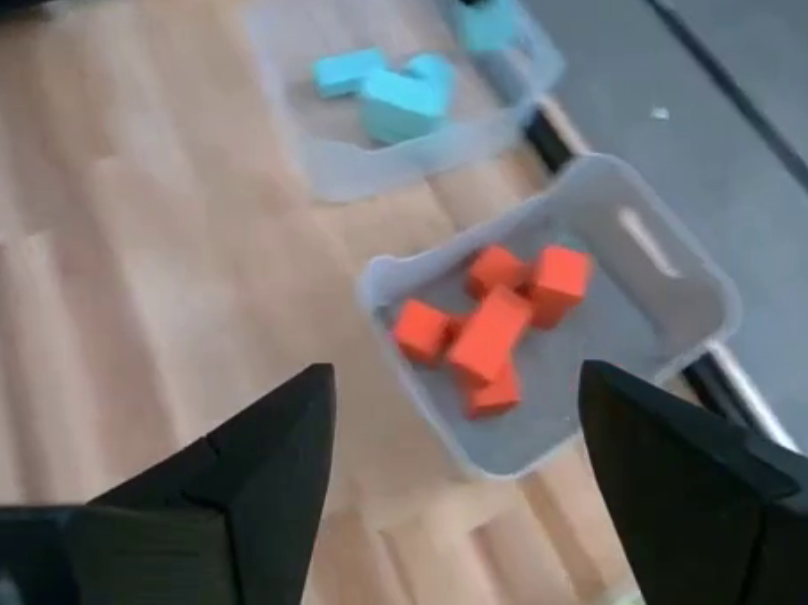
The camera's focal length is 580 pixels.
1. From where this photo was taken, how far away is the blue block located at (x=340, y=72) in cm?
47.2
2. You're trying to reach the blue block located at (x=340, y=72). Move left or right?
left
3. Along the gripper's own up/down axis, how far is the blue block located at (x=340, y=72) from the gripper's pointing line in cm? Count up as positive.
5.4
